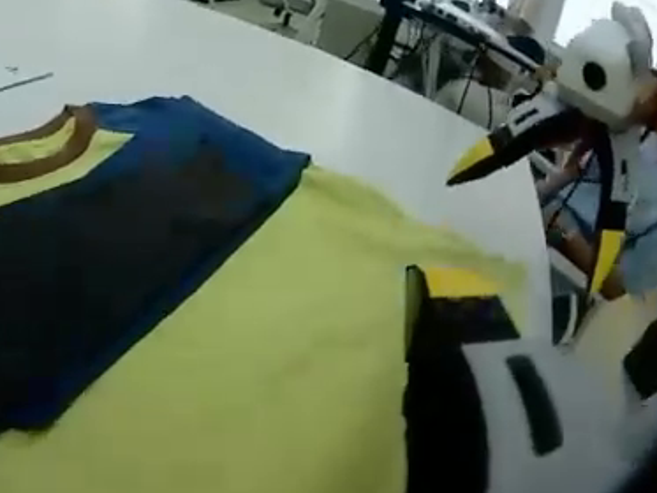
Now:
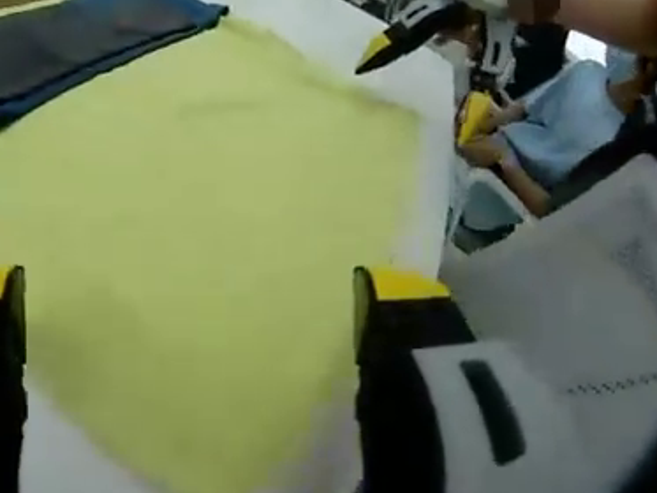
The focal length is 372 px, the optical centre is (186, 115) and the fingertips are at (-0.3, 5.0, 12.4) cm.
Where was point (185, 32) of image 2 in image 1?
[263, 213]
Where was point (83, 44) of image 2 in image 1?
[130, 268]
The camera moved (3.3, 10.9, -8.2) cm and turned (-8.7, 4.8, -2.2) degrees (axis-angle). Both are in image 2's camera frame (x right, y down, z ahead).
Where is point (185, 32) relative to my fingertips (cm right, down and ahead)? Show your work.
In image 1: (263, 213)
Lens distortion: small
Without the rotation = (263, 213) rotated by (8.7, -4.8, 2.2) degrees = (227, 156)
Shift in y = 156 - 32 = 124 px
Pixels from centre = 156 - 115 = 41 px
Depth = (focal length * move down - pixels from centre * move ahead) / shift = (372 * 10.9 - 41 * (-8.2)) / 124 = (4054.8 - (-336.2)) / 124 = 4391 / 124 = 35.4 cm
Right of the camera = (x - centre x) * depth / focal length = (185 - 186) * 35.4 / 372 = -0.1 cm
Down from the camera = (y - centre y) * depth / focal length = (32 - 115) * 35.4 / 372 = -7.9 cm
Offset = (right, down, depth) - fingertips = (-0.1, -7.9, 35.4) - (-0.3, 5.0, 12.4) = (0.2, -12.9, 23.0) cm
Between the fingers? no
